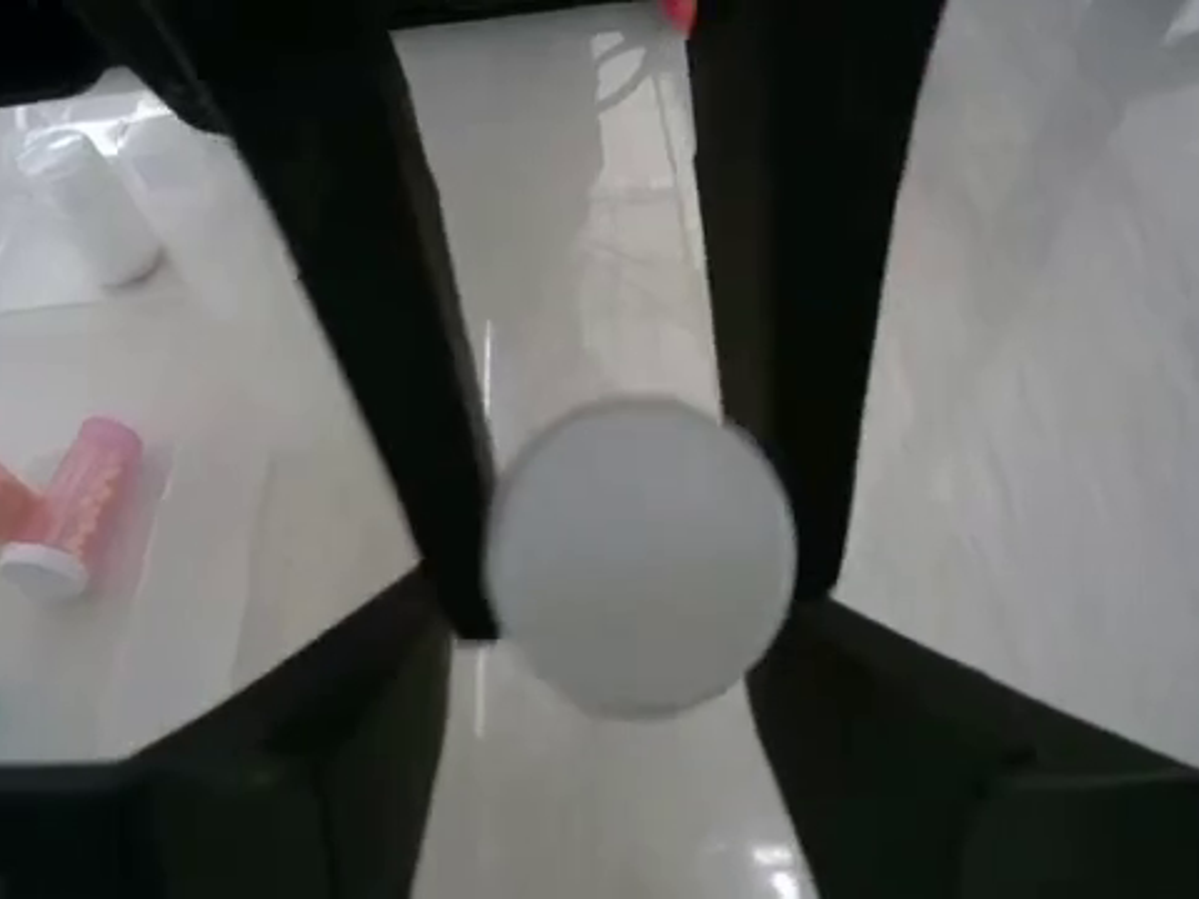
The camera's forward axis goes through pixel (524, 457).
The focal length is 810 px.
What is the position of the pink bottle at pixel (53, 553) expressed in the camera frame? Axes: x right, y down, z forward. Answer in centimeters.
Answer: (-15.4, 3.1, 26.3)
